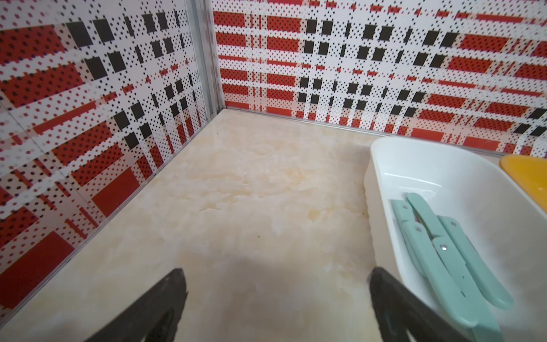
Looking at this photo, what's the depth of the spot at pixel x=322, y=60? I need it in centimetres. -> 41
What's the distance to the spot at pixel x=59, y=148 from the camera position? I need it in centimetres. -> 22
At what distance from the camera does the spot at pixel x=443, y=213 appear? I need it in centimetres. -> 27
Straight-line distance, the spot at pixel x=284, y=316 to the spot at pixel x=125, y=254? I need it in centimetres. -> 18
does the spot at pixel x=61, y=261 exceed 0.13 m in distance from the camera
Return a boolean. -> true
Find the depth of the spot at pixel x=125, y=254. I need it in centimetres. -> 21
